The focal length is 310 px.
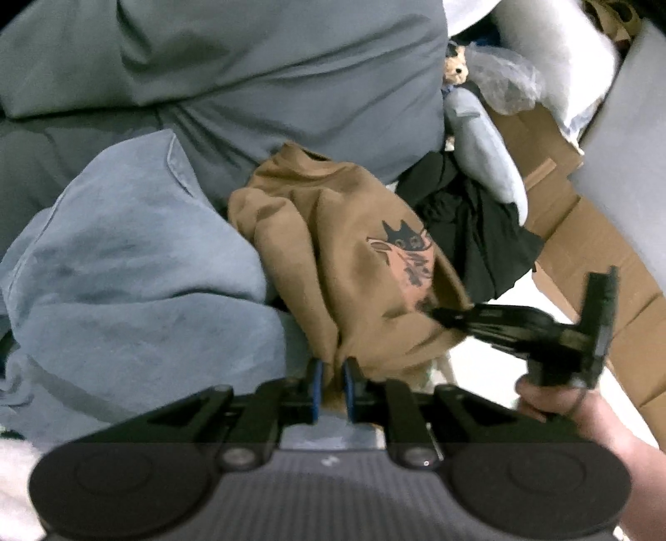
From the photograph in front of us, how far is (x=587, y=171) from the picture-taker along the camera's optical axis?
44.3cm

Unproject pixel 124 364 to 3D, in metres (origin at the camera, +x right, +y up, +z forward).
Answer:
(-0.106, -0.039, 0.131)

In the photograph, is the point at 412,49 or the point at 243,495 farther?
the point at 412,49

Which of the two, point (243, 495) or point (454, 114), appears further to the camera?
point (454, 114)

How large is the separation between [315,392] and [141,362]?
0.10 m

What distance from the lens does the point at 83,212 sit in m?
0.14

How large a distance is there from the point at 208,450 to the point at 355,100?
1.230 ft

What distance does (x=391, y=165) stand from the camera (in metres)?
0.41

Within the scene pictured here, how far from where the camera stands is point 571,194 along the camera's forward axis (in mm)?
487

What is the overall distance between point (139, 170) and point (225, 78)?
0.455 feet

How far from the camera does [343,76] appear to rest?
0.29m

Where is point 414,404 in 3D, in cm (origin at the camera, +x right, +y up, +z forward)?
(2.4, -3.3, 8.4)

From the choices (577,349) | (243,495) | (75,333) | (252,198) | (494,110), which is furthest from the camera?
(494,110)

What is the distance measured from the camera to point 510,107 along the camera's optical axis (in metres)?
0.47

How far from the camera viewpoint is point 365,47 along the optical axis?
0.28 metres

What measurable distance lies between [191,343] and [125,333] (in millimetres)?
37

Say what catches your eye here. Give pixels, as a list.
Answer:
- brown cat-print T-shirt [358,266]

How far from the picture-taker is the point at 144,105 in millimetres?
215
